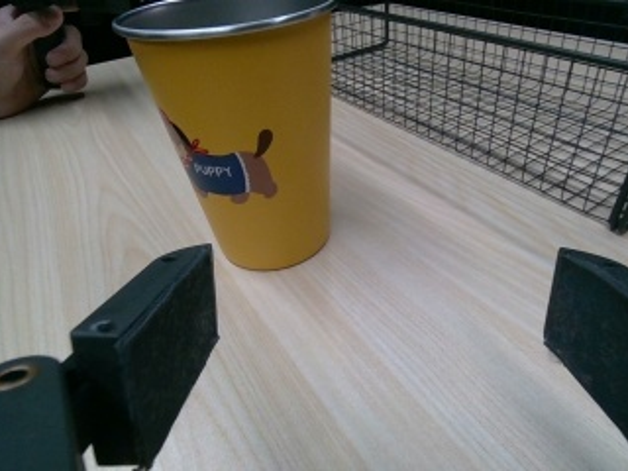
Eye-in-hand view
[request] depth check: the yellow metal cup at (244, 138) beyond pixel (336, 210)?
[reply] no
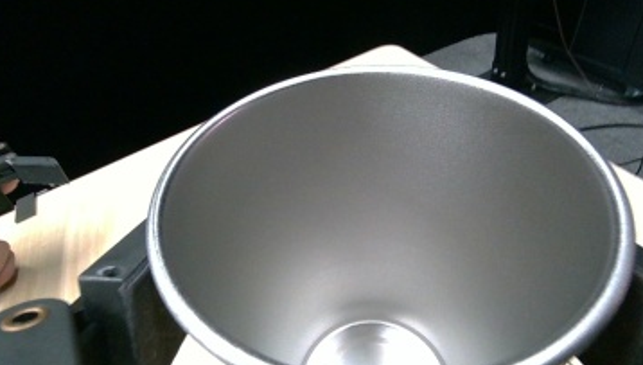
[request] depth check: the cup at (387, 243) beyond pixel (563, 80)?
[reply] no
